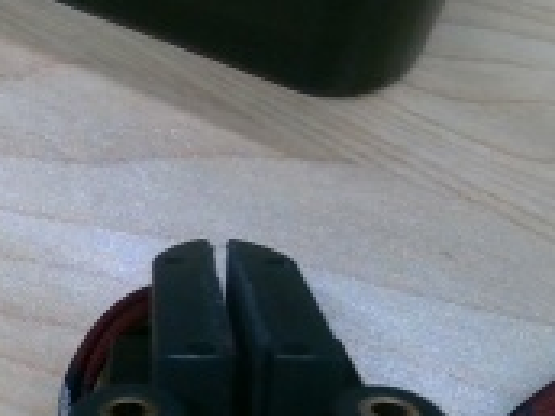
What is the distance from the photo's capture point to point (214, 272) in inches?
3.70

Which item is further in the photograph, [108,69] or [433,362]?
[108,69]

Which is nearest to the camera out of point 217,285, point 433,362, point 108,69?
point 217,285

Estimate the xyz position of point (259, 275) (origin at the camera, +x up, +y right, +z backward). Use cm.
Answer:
(-0.9, -0.3, -9.2)

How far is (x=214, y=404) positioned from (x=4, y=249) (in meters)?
0.060

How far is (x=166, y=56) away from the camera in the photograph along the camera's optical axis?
0.141m

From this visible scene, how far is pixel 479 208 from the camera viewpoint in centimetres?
13.1

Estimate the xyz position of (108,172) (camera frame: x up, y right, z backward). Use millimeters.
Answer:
(7, -31, -127)

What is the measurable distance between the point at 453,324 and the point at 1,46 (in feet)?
0.331

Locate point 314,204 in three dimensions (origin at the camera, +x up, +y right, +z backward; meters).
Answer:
(0.000, 0.006, -0.127)

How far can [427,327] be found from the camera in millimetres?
118

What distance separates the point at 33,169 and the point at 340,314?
61 mm

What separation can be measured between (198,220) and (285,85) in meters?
0.034

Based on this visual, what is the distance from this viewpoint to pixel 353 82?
13.5 centimetres

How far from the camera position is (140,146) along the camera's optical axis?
0.426 ft

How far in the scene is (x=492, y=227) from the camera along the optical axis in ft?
0.423

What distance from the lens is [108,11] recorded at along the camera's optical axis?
142 mm

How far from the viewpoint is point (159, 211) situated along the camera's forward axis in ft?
0.405

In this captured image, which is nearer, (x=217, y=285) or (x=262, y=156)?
(x=217, y=285)

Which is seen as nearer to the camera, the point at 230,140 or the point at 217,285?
the point at 217,285

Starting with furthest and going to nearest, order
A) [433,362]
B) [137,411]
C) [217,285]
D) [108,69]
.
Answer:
[108,69]
[433,362]
[217,285]
[137,411]

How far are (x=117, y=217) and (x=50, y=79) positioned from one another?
0.035 m

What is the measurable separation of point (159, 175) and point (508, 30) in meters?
0.076
